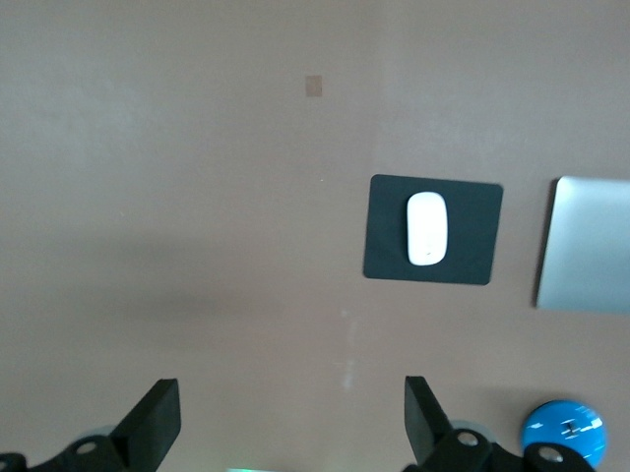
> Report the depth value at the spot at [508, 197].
That's 58.5 centimeters.
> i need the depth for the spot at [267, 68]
Somewhere near 54.3 centimeters.
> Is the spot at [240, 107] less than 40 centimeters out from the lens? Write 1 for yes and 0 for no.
0
